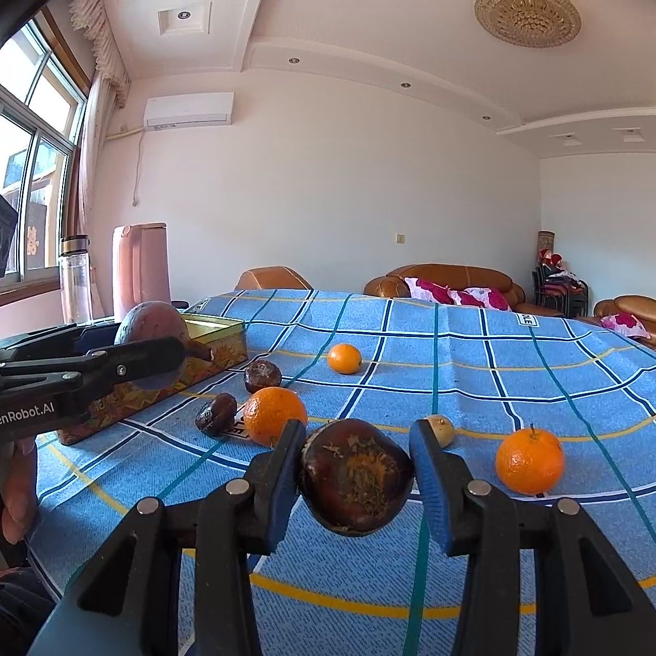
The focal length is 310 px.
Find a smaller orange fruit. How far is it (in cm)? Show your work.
Position in the image: (344, 358)
Edges: (328, 358), (361, 358)
Size in the image = 361 - 328 = 33 px
True size ≈ 3.9 cm
Depth = focal length · true size / size in the image = 310 · 3.9 / 33 = 36.6 cm
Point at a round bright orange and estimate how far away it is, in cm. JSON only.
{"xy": [269, 408], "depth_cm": 20.4}
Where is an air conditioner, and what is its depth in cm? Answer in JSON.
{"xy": [190, 110], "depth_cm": 171.2}
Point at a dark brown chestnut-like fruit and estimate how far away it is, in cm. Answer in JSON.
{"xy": [356, 479], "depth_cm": 9.3}
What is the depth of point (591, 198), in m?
2.887
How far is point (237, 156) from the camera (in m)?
2.144
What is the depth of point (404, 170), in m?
2.779
